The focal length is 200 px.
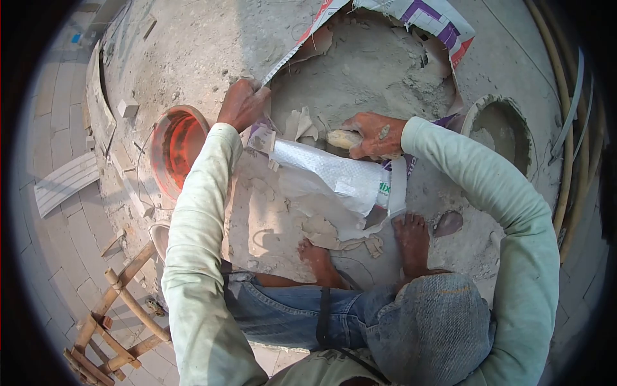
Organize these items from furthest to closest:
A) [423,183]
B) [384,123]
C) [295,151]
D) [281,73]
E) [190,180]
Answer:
[423,183]
[281,73]
[295,151]
[384,123]
[190,180]

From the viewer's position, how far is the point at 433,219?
0.479 m

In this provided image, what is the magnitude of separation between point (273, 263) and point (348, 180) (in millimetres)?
439

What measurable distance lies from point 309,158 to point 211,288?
0.239 metres

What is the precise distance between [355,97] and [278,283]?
43.1 cm

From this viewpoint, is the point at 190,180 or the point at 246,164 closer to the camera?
the point at 190,180

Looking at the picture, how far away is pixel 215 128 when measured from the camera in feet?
0.803

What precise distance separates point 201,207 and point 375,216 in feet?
1.186

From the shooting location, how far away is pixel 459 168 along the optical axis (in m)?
0.198

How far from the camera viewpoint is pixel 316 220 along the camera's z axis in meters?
0.521

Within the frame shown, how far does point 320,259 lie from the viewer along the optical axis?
53.0cm

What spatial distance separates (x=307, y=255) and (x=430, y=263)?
40.0cm

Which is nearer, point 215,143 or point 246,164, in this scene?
point 215,143

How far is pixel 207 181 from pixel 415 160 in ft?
1.382

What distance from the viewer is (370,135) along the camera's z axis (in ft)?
0.892

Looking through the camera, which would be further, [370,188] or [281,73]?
[281,73]

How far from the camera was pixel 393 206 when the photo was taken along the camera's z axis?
35.6 centimetres

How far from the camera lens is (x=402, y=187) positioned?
0.352m

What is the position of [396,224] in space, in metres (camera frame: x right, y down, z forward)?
(0.214, 0.080, 0.484)

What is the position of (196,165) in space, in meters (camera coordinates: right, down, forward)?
(-0.161, -0.038, 0.232)

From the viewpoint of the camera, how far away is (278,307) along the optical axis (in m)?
0.305

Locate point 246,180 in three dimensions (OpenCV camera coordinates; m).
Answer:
(-0.190, -0.036, 0.524)

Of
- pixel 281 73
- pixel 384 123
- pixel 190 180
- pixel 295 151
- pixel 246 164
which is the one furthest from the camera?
pixel 246 164
